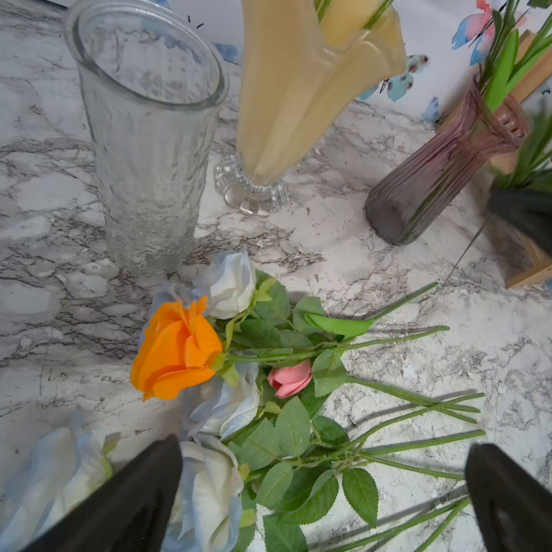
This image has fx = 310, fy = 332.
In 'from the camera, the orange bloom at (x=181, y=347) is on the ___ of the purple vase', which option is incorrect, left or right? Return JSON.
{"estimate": "right"}
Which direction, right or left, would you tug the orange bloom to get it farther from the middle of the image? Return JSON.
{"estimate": "left"}
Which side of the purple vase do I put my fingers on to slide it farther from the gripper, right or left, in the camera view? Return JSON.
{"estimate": "left"}
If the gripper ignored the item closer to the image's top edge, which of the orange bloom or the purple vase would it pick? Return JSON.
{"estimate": "the orange bloom"}
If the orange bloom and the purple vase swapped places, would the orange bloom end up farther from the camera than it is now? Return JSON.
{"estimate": "yes"}
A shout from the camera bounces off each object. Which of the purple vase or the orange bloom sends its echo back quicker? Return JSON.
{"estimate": "the orange bloom"}
